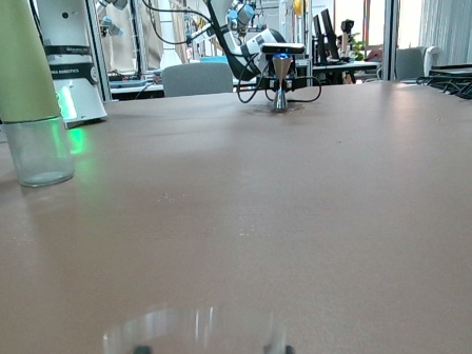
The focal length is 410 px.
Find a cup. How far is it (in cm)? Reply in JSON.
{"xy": [38, 143], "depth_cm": 51.5}
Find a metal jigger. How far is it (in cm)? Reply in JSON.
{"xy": [281, 60], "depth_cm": 93.6}
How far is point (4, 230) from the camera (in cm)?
39.4
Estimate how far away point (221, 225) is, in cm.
36.5
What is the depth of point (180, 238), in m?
0.35
